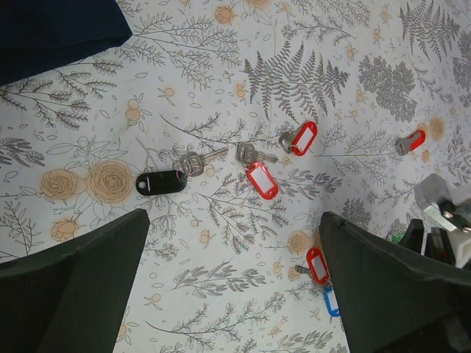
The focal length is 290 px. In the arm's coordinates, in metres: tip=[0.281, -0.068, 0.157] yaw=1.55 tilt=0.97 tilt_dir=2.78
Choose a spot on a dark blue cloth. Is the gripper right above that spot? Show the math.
Dark blue cloth: at (46, 34)
Spot straight below the gripper: (167, 201)
Gap right in the picture: about -0.100 m
Gap up in the picture: about 0.130 m
Picture right, in the arm's axes = (cos(yaw), sin(yaw)) = (cos(1.55), sin(1.55)) = (0.021, 1.000)
Picture up, in the arm's axes = (-sin(yaw), cos(yaw)) = (-1.000, 0.021)
Move = gap right * picture right + gap up * picture up = -0.100 * (0.021, 1.000) + 0.130 * (-1.000, 0.021) = (-0.132, -0.097) m
Goal = tip + move = (0.281, -0.068) + (-0.132, -0.097) = (0.149, -0.165) m
Distance to move = sqrt((-0.132)^2 + (-0.097)^2) = 0.164 m
Lined up (within 0.02 m)? 0.164 >= 0.02, so no
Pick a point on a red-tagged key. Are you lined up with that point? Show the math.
Red-tagged key: at (314, 257)
Spot straight below the gripper: (167, 201)
Gap right in the picture: about 0.184 m
Gap up in the picture: about -0.075 m
Picture right, in the arm's axes = (cos(yaw), sin(yaw)) = (cos(1.55), sin(1.55)) = (0.021, 1.000)
Picture up, in the arm's axes = (-sin(yaw), cos(yaw)) = (-1.000, 0.021)
Move = gap right * picture right + gap up * picture up = 0.184 * (0.021, 1.000) + (-0.075) * (-1.000, 0.021) = (0.079, 0.182) m
Goal = tip + move = (0.281, -0.068) + (0.079, 0.182) = (0.360, 0.114) m
Distance to move = sqrt(0.079^2 + 0.182^2) = 0.198 m
Lined up (within 0.02 m)? 0.198 >= 0.02, so no
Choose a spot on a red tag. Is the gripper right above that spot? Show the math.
Red tag: at (259, 176)
Spot straight below the gripper: (167, 201)
Gap right in the picture: about 0.100 m
Gap up in the picture: about 0.026 m
Picture right, in the arm's axes = (cos(yaw), sin(yaw)) = (cos(1.55), sin(1.55)) = (0.021, 1.000)
Picture up, in the arm's axes = (-sin(yaw), cos(yaw)) = (-1.000, 0.021)
Move = gap right * picture right + gap up * picture up = 0.100 * (0.021, 1.000) + 0.026 * (-1.000, 0.021) = (-0.024, 0.101) m
Goal = tip + move = (0.281, -0.068) + (-0.024, 0.101) = (0.257, 0.033) m
Distance to move = sqrt((-0.024)^2 + 0.101^2) = 0.104 m
Lined up (within 0.02 m)? 0.104 >= 0.02, so no
